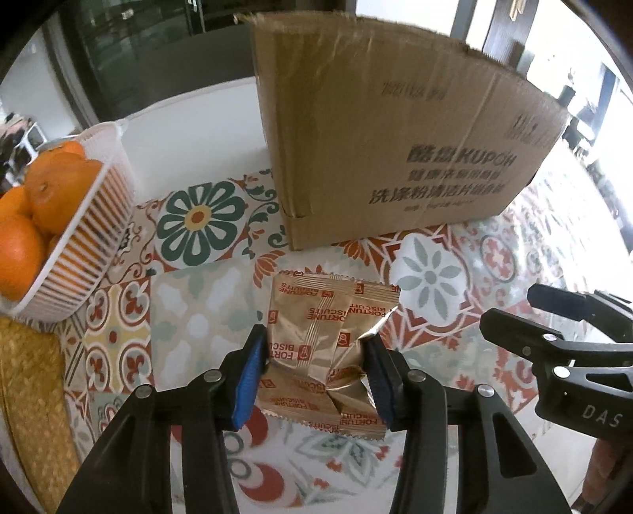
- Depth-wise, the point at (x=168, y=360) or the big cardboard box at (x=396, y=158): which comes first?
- The big cardboard box at (x=396, y=158)
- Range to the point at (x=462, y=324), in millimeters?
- About 167 mm
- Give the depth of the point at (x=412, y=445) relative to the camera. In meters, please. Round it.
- About 0.05 m
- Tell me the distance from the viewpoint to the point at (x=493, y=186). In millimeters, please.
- About 151 mm
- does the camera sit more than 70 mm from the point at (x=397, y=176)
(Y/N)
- Y
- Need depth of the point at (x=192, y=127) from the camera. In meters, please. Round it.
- About 0.27 m
